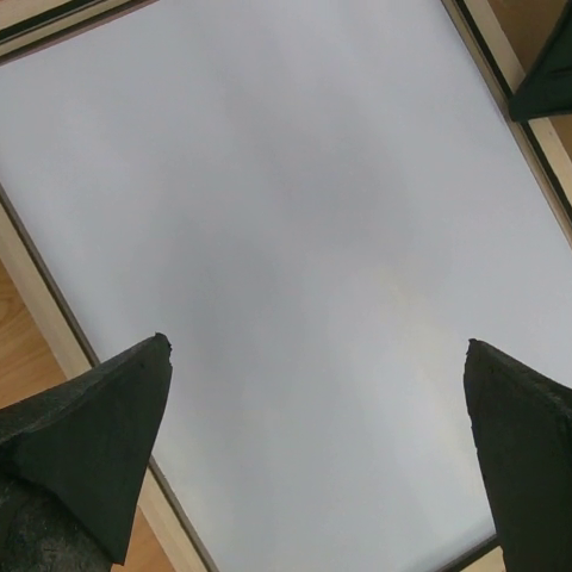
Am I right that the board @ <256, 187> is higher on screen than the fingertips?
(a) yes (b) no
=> a
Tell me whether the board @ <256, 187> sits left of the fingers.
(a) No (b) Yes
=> b
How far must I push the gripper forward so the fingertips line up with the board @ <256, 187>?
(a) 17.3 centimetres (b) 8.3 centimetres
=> a
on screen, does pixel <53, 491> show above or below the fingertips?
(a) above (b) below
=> b
